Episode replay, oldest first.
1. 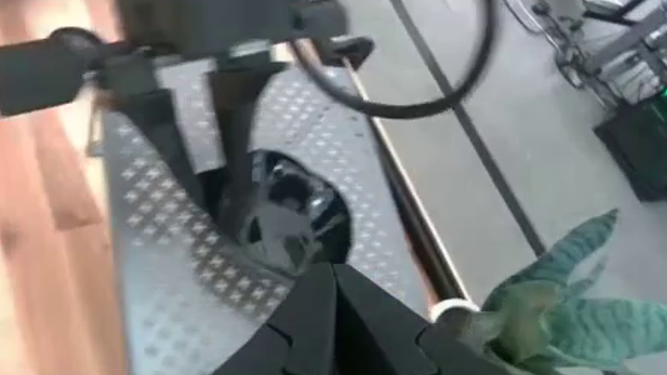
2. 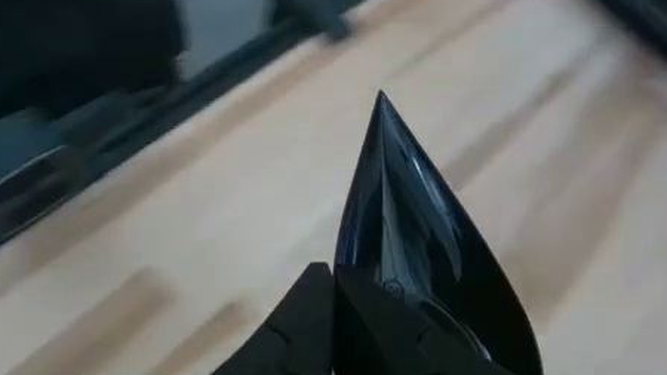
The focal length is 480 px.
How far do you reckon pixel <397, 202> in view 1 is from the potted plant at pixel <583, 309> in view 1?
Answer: About 0.24 m
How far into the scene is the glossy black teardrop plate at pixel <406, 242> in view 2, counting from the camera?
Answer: About 0.13 m
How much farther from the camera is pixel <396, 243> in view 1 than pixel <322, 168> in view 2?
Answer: 0.09 m
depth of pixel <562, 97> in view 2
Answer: About 0.37 m
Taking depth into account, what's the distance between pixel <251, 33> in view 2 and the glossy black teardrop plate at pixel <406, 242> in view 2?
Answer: About 0.24 m
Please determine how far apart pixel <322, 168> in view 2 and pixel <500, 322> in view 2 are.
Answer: About 0.18 m
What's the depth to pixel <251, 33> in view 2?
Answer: About 0.32 m
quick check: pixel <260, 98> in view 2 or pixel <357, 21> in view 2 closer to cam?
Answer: Pixel <260, 98> in view 2
